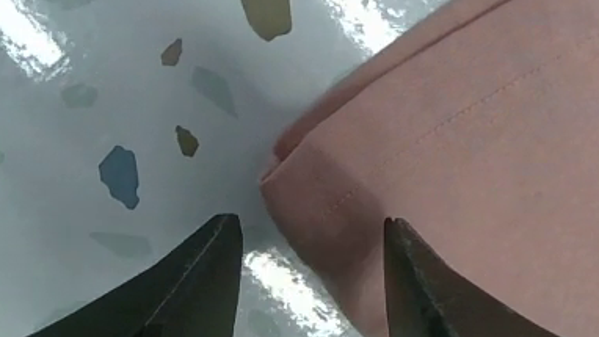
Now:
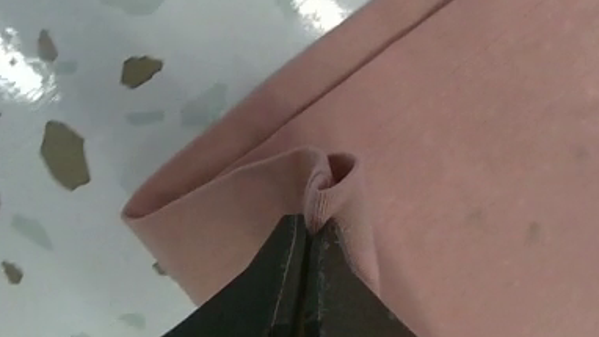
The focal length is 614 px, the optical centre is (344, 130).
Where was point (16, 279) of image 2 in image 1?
[190, 150]
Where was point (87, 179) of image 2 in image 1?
[287, 28]
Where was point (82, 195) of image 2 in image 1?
[278, 48]
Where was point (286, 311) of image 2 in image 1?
on the gripper
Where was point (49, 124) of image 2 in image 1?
out of view
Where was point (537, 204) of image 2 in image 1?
out of view
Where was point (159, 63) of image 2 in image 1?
out of view
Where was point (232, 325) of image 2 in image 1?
on the gripper
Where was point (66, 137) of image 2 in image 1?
out of view
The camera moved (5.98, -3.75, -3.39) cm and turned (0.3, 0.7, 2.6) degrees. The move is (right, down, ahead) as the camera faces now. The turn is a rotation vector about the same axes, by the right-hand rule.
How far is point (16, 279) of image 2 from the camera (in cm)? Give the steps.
Same point in image 1: (190, 150)
Lens distortion: small
Corrected for the turn = (190, 150) rotated by (-0.3, -0.7, -2.6) degrees = (183, 160)
Parallax in x = 183 - 16 = 167 px
Pixels from centre = 183 - 344 = -161 px
Depth = (focal length × move right - pixels from centre × move ahead) / parallax = (614 × 5.98 - (-161) × (-3.39)) / 167 = (3671.72 - 545.79) / 167 = 3125.93 / 167 = 18.7 cm
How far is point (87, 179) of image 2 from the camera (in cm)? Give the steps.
Same point in image 1: (287, 28)
Lens distortion: small
Corrected for the turn = (287, 28) rotated by (-0.3, -0.7, -2.6) degrees = (275, 34)
Parallax in x = 275 - 87 = 188 px
Pixels from centre = 275 - 344 = -69 px
Depth = (focal length × move right - pixels from centre × move ahead) / parallax = (614 × 5.98 - (-69) × (-3.39)) / 188 = (3671.72 - 233.91) / 188 = 3437.81 / 188 = 18.3 cm
